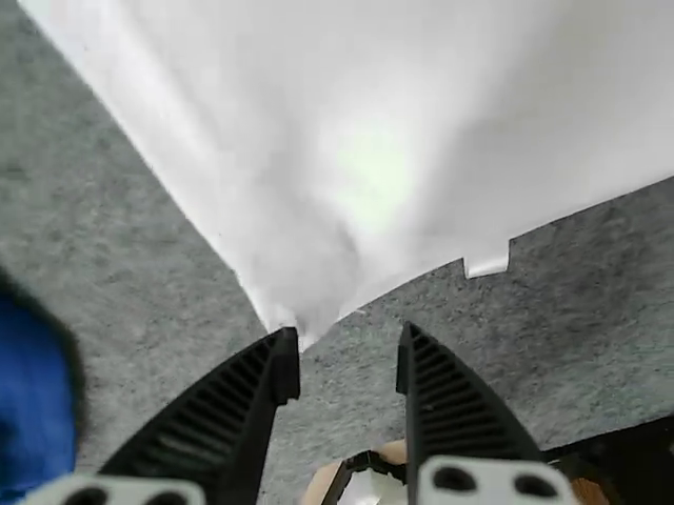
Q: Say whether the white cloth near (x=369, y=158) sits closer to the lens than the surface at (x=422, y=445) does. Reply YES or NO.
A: NO
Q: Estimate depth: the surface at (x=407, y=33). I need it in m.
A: Around 0.113 meters.
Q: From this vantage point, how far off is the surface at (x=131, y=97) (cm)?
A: 11.7 centimeters or so.
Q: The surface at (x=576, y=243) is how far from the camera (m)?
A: The depth is 0.168 meters.
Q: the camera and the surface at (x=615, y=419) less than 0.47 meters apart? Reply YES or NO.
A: YES
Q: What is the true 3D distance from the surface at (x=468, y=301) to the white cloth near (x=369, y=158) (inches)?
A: Close to 3.0 inches.
